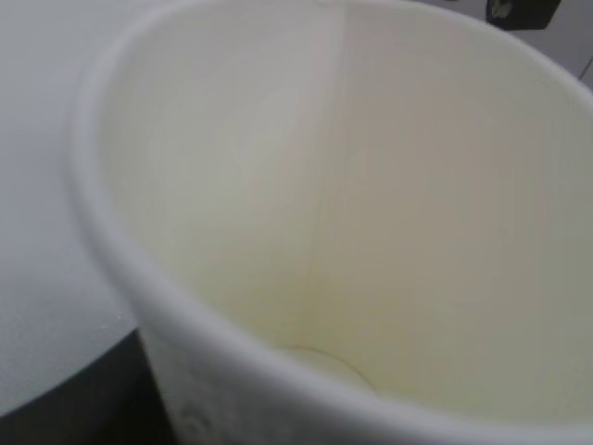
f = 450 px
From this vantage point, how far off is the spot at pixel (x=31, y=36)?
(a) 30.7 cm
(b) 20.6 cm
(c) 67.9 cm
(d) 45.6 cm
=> a
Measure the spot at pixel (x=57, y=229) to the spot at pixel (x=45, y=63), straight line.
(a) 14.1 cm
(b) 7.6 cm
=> a
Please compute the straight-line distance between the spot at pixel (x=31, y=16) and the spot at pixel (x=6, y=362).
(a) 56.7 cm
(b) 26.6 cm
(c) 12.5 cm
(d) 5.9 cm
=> b
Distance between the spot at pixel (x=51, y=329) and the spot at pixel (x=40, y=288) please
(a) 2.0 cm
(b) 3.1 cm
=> a
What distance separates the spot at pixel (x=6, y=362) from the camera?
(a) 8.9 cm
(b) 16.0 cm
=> b
